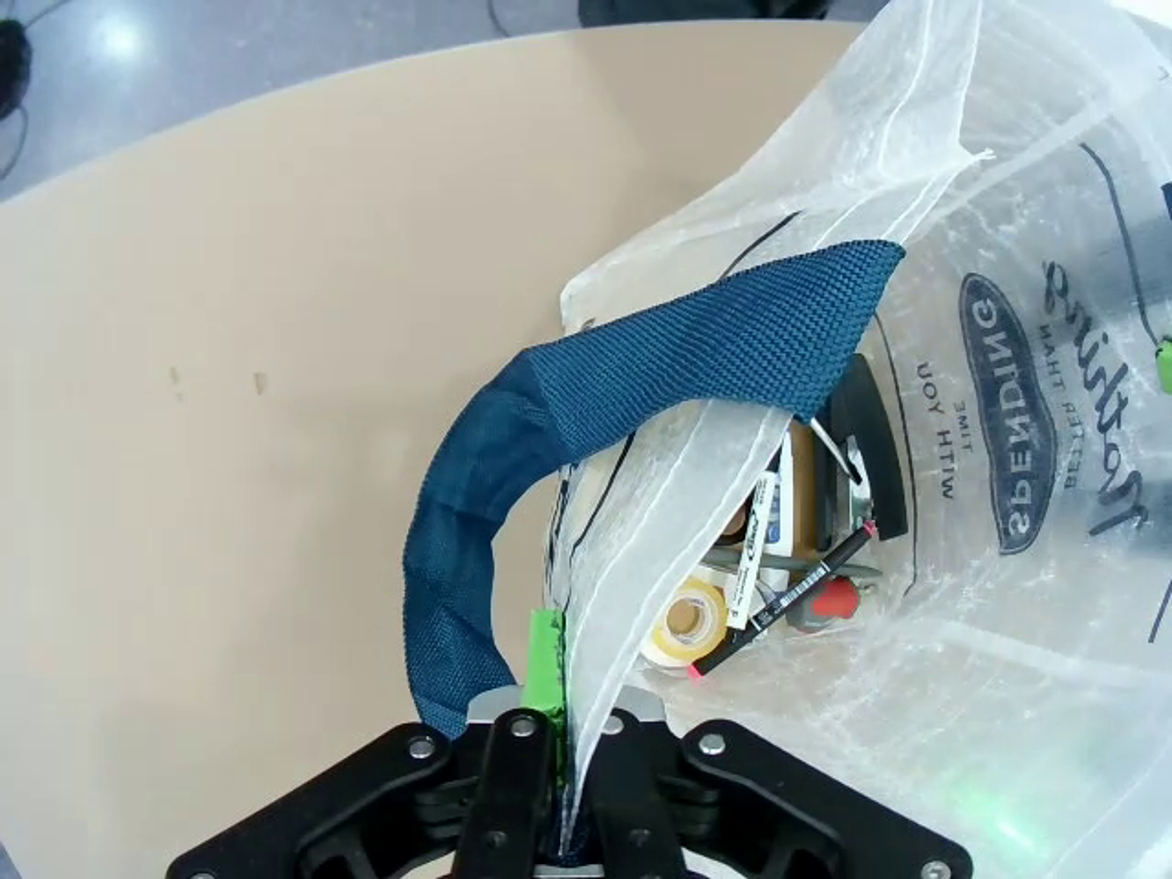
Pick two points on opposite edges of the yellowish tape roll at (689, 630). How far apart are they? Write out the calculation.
Real size ≈ 3.4 cm
Opposite edges: (665, 666), (717, 588)
Size in the image = √((717 - 665)² + (666 - 588)²) = 94 px
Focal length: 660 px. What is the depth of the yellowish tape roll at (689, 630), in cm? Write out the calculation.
Depth = focal length × real size / size in the image = 660 × 3.4 / 94 = 23.9 cm
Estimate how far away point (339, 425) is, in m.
0.369
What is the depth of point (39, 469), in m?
0.327
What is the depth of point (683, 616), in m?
0.228
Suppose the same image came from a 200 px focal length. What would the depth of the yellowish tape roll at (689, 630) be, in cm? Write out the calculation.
Depth = focal length × real size / size in the image = 200 × 3.4 / 94 = 7.2 cm
